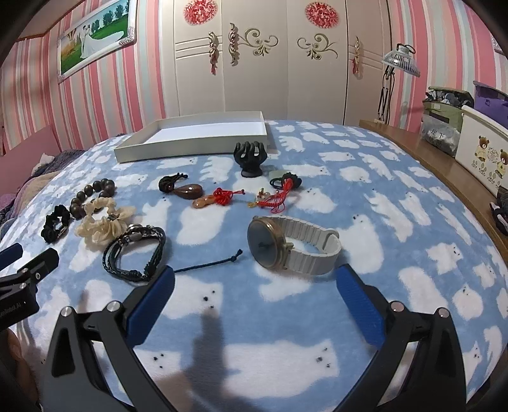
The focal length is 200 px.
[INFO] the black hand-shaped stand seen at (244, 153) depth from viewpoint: 28.1cm
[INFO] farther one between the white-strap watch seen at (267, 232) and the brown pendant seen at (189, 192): the brown pendant
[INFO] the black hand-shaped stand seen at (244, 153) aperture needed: 4.6cm
